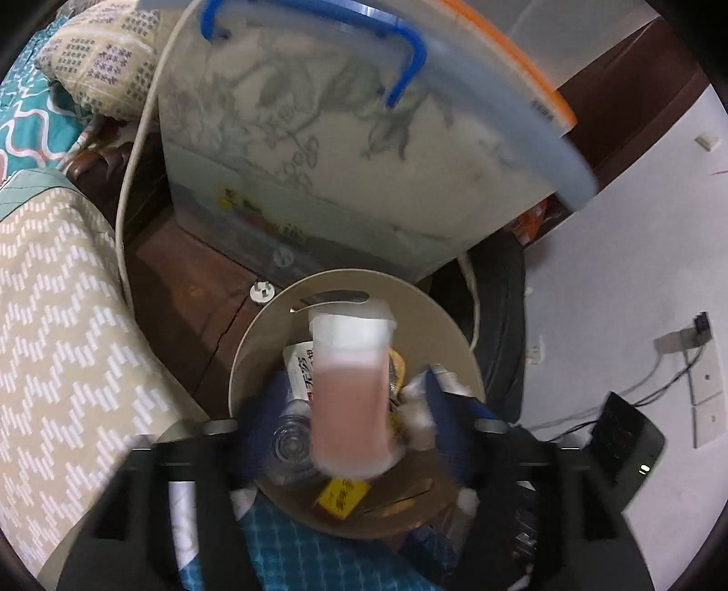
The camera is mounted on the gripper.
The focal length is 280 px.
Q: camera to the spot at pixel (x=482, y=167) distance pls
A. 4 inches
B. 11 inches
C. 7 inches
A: C. 7 inches
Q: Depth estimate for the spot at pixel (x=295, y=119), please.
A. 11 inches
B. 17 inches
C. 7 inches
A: C. 7 inches
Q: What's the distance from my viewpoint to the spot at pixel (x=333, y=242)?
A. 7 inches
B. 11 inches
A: B. 11 inches
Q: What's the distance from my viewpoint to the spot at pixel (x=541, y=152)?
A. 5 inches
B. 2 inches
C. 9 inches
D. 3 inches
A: A. 5 inches
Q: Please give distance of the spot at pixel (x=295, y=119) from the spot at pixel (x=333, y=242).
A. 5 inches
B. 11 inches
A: A. 5 inches
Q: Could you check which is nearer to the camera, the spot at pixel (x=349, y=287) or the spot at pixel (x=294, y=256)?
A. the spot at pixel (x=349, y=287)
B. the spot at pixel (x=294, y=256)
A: A. the spot at pixel (x=349, y=287)
